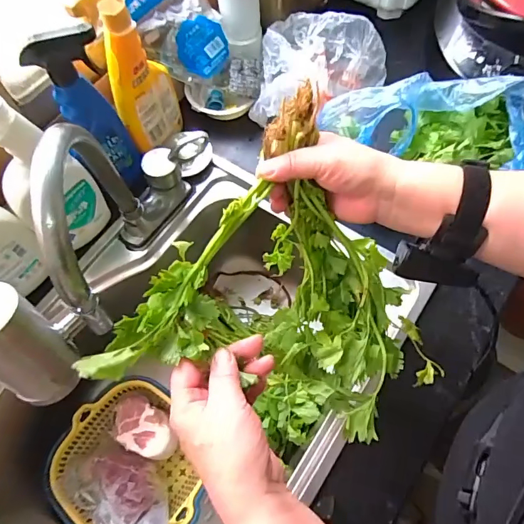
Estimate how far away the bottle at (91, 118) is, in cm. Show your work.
Endpoints: (74, 25), (138, 195)
True size: about 23.0 cm
Size in pixels = sqrt((138 - 74)^2 + (195 - 25)^2) = 182 px
Focal length: about 430 px
Depth = focal length * true size / size in pixels = 430 * 23.0 / 182 = 54.3 cm
